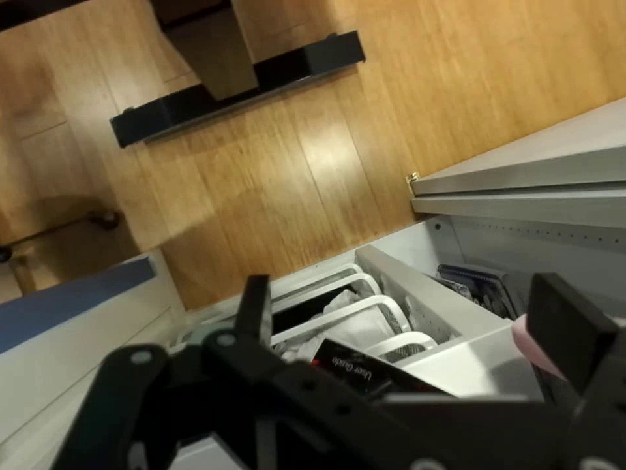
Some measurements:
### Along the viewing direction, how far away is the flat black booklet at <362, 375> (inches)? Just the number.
15.3

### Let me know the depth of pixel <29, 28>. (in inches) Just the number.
46.5

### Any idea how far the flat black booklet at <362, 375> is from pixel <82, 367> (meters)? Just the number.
0.430

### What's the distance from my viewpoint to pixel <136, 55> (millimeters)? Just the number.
1185

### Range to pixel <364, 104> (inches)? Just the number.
46.9

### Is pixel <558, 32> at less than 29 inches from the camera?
no

